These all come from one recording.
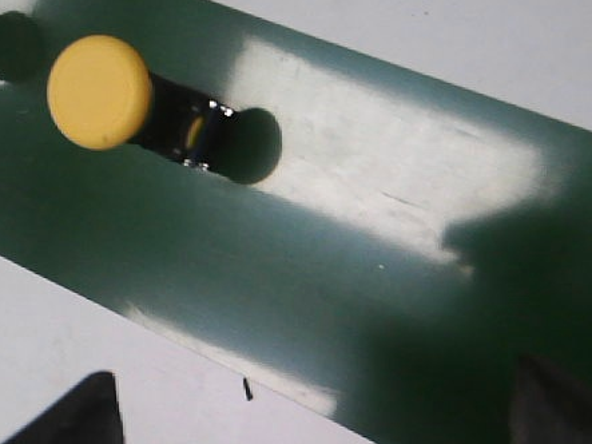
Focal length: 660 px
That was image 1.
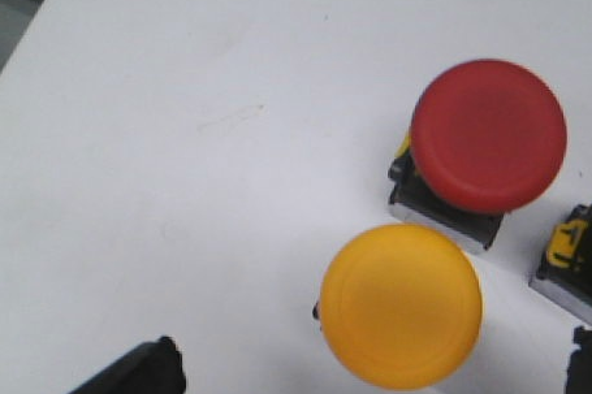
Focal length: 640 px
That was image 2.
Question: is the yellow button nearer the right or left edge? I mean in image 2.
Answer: Right.

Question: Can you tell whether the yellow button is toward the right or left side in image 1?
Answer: Left.

